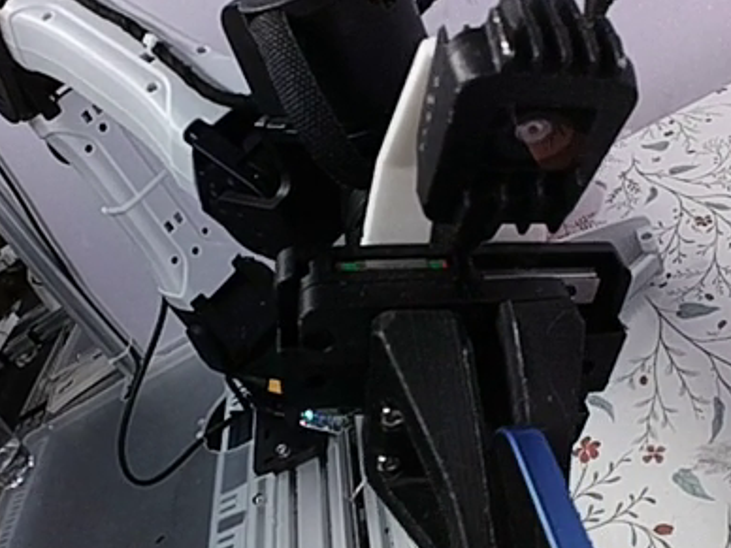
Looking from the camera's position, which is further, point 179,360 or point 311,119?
point 179,360

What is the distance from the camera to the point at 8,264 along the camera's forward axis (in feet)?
3.75

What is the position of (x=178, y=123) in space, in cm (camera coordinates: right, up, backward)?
(-8.7, 7.0, -28.4)

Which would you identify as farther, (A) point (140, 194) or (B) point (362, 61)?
(A) point (140, 194)

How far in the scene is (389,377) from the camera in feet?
0.49

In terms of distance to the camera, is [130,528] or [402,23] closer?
[402,23]

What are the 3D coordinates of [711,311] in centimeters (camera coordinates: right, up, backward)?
(24.9, -2.6, -41.6)

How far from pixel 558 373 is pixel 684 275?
372mm

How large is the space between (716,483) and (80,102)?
476 mm

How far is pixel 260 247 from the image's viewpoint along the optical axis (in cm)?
28.9

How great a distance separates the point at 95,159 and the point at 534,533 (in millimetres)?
405

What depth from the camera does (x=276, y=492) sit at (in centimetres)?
50.3

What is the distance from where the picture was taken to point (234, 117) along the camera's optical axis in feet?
0.94

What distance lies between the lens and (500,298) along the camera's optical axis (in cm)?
15.8

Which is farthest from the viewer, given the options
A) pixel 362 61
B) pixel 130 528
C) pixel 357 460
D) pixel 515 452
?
pixel 130 528

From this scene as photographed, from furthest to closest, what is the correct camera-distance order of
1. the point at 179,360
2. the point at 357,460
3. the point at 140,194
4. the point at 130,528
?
the point at 179,360
the point at 130,528
the point at 357,460
the point at 140,194

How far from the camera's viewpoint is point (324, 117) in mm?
207

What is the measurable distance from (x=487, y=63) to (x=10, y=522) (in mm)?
825

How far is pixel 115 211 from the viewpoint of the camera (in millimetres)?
445

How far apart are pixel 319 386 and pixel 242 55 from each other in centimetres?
13.1

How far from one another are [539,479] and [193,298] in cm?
41.0

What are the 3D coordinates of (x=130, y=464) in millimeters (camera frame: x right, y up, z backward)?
(-256, -206, -645)

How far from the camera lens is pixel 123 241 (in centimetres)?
75.1
